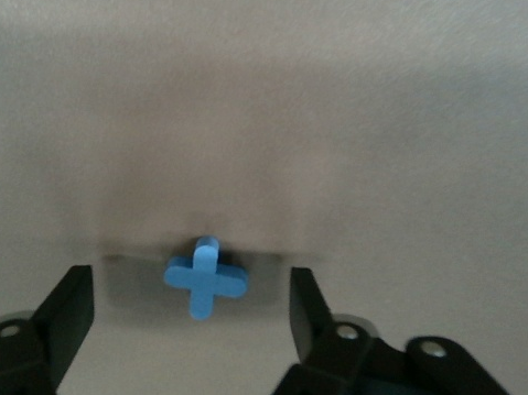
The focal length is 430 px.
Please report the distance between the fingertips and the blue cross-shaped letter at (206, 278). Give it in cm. 1.9
